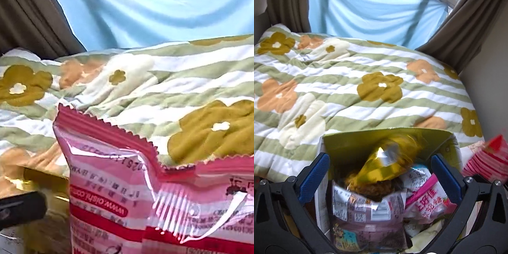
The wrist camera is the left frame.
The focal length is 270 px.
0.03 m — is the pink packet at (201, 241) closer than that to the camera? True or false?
False
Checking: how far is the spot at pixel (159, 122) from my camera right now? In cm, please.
78.1 cm
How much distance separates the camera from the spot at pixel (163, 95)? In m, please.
0.869 m
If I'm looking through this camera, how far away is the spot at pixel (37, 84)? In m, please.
1.099 m
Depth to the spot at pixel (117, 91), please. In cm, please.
95.1 cm
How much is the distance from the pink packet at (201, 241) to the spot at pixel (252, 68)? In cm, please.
87.1 cm
